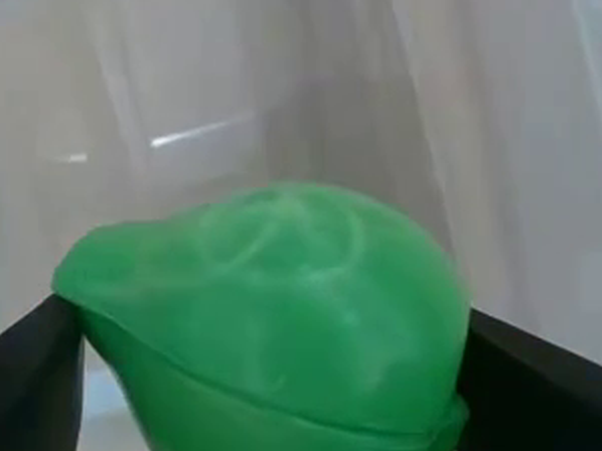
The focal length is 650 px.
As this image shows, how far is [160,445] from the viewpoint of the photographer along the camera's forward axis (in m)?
0.086

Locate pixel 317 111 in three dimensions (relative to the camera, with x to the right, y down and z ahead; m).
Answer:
(0.003, -0.026, 0.153)

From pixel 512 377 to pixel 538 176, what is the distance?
70mm

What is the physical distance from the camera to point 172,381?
3.22 inches

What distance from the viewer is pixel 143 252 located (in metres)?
0.088

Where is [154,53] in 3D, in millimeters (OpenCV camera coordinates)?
(-35, -41, 154)

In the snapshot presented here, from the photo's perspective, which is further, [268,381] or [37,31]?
[37,31]

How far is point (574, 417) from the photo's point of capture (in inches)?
3.24

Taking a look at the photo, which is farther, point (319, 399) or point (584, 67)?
point (584, 67)

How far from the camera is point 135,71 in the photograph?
0.508 ft

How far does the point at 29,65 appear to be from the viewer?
6.15 inches

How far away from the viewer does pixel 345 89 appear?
15.2 cm

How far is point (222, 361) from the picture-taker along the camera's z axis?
0.078 meters

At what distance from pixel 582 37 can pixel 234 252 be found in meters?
0.104

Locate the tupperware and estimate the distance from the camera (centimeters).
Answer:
[160,71], 15.4 centimeters

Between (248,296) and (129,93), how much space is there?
0.308 feet

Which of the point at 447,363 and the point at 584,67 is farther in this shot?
the point at 584,67

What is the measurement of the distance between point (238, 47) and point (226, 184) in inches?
1.26
